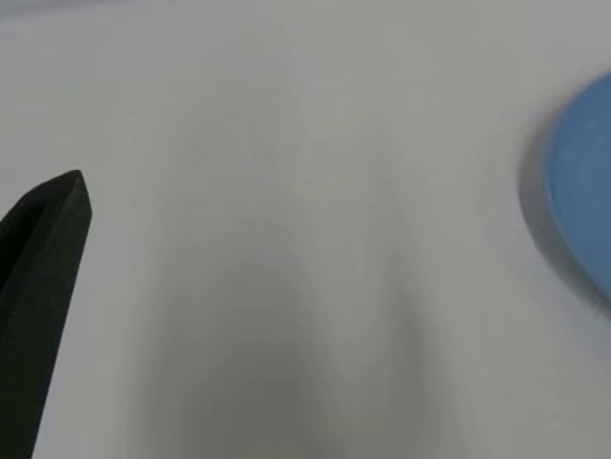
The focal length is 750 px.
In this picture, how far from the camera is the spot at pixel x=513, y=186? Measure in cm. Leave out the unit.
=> 39.9
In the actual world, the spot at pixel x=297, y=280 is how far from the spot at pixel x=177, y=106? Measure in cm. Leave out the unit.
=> 16.6
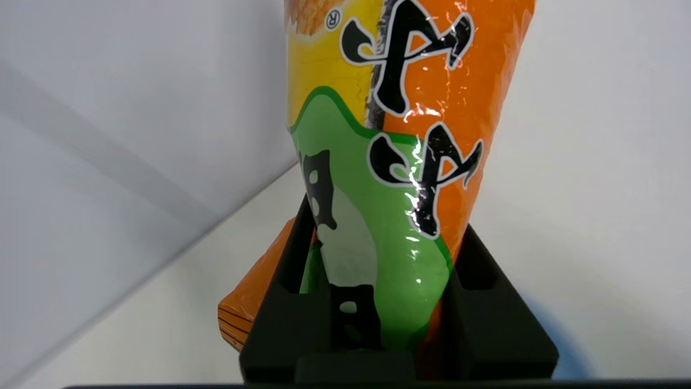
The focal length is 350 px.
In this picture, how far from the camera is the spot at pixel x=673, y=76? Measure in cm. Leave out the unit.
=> 37.6
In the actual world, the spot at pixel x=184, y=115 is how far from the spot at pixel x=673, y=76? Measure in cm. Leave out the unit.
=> 50.3
